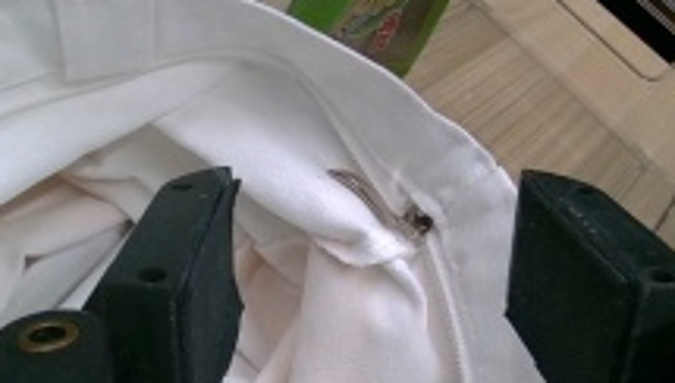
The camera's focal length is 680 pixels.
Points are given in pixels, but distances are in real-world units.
Between point (343, 4) and point (491, 177), what's the distance?
=> ~78 mm
Between point (120, 280) and point (507, 17), what's the distance?
=> ~424 mm
Between point (70, 39) and point (293, 334), what's the distance?
=> ~104 mm
